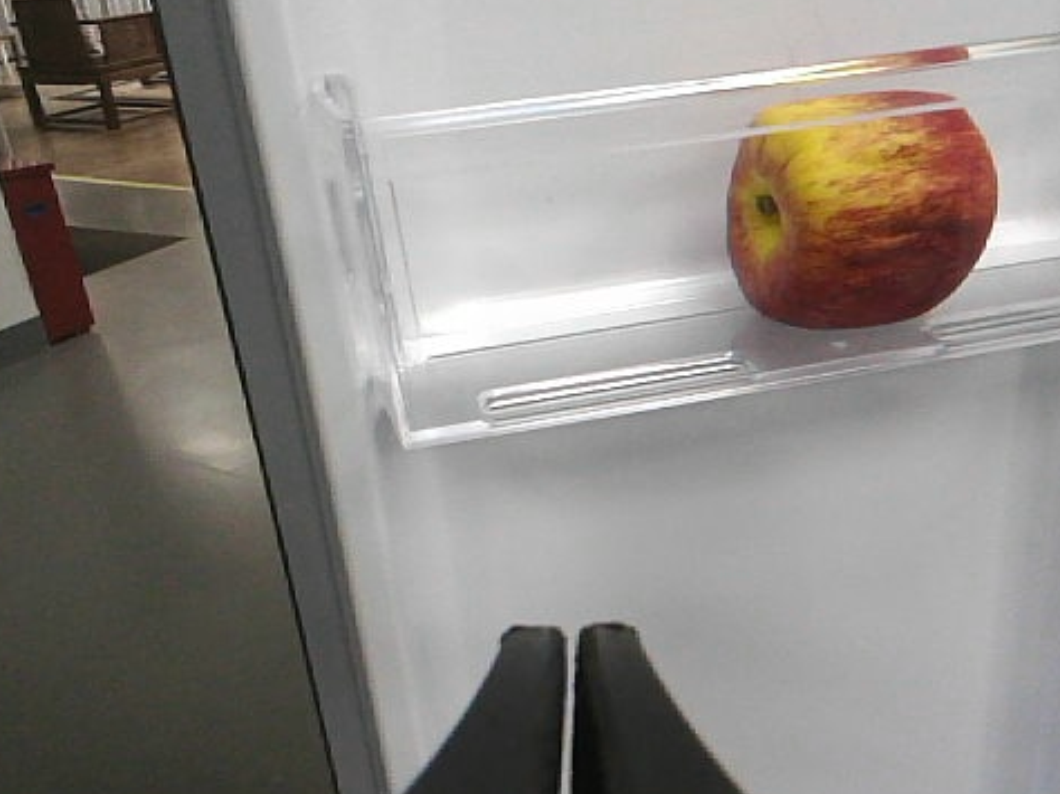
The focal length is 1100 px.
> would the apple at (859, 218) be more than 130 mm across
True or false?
false
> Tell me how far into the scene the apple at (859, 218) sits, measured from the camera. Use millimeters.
around 320 mm
